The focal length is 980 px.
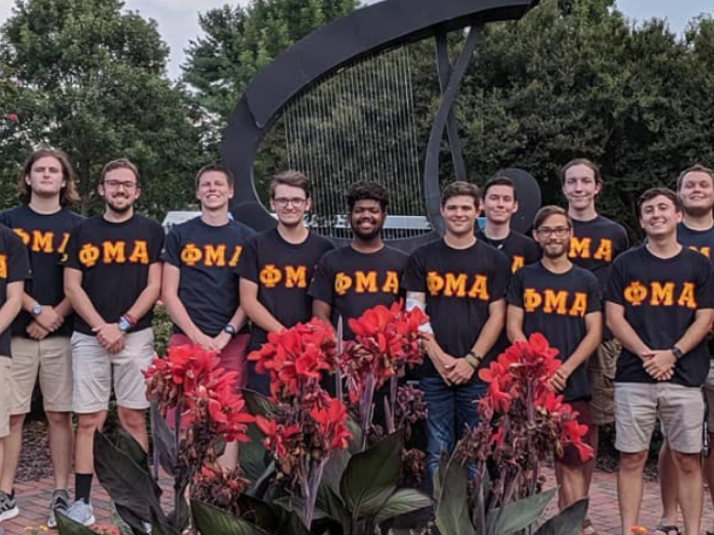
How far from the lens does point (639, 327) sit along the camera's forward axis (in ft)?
14.8

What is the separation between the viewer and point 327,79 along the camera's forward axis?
8.16m

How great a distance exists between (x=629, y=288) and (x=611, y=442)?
2.56 meters

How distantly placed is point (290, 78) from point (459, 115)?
14353 millimetres

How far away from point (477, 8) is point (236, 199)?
256 centimetres

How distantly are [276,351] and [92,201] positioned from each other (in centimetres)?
3134

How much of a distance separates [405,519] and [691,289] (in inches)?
91.8

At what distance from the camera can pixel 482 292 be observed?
461 cm

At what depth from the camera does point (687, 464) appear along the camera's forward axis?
4504mm

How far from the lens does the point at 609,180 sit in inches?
869

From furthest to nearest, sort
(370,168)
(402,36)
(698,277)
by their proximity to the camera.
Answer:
(370,168) > (402,36) > (698,277)

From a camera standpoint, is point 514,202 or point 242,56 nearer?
point 514,202

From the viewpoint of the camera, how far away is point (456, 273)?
4.63 m

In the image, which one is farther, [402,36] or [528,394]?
[402,36]

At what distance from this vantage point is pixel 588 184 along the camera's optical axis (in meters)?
5.04

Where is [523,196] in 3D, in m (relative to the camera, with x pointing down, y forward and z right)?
(-0.58, 7.95, 1.36)

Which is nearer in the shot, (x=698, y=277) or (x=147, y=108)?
(x=698, y=277)

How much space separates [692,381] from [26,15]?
31349 millimetres

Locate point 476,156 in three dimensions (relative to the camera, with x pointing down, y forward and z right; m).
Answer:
(-2.46, 21.63, 2.66)

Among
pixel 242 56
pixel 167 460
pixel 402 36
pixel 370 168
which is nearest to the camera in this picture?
pixel 167 460

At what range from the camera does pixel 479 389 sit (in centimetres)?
458

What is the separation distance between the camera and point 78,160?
30.7 metres

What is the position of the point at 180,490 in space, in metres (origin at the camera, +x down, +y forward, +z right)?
(0.56, 2.45, -0.44)
